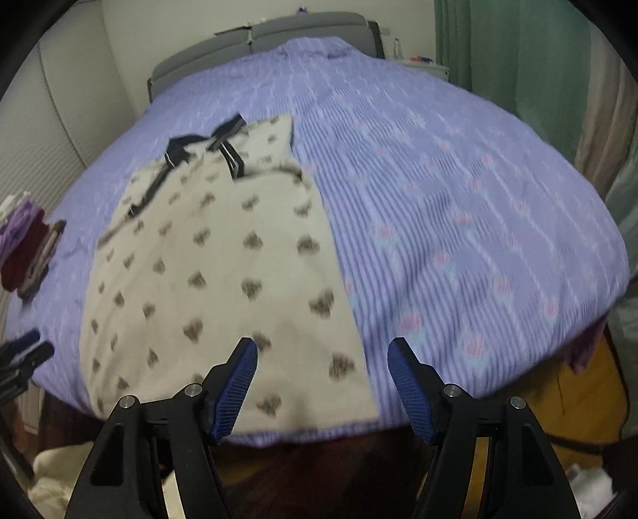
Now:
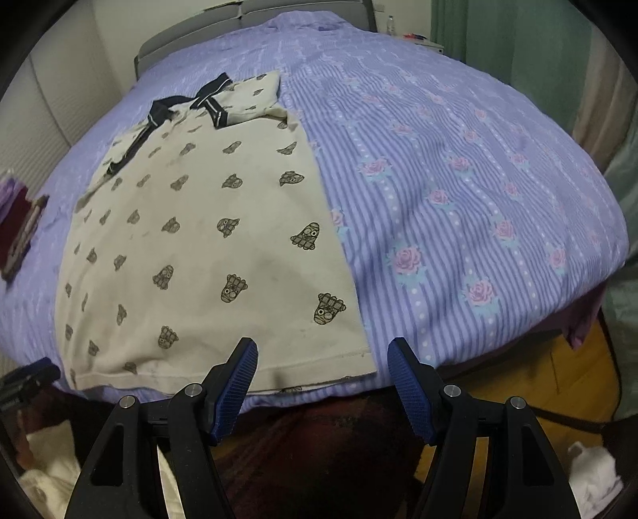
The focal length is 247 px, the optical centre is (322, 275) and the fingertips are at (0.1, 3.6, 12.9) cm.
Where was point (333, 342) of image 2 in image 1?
[344, 393]
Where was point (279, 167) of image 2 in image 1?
[296, 229]
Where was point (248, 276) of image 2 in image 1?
[271, 335]
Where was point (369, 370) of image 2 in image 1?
[374, 417]
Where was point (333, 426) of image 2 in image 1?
[344, 459]
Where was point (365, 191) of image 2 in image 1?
[374, 257]
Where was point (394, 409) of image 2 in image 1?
[399, 447]
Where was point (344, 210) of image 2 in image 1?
[355, 276]
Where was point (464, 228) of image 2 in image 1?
[463, 289]
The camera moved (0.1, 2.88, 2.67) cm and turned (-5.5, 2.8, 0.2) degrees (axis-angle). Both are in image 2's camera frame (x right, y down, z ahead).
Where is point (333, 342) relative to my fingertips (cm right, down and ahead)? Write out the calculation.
Match in image 1: (344, 393)
Lens distortion: too large to triangulate
Depth by eye ≈ 14.4 cm
Right of the camera = (x - centre x) × depth / focal length = (333 - 322) × 14.4 / 247 = 0.6 cm
Down from the camera = (y - centre y) × depth / focal length = (342 - 275) × 14.4 / 247 = 3.9 cm
Offset = (right, down, depth) - fingertips = (0.6, 3.9, 14.4) - (0.1, 3.6, 12.9) = (0.5, 0.3, 1.5) cm
Between the fingers? maybe
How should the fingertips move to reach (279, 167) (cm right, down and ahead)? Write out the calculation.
Match in image 1: (296, 229)
Lens distortion: too large to triangulate
Depth by eye ≈ 19.5 cm
Right of the camera ≈ -3.6 cm
Down from the camera ≈ -9.2 cm
Offset = (right, down, depth) - fingertips = (-3.6, -9.2, 19.5) - (0.1, 3.6, 12.9) = (-3.7, -12.8, 6.6) cm
Between the fingers? no
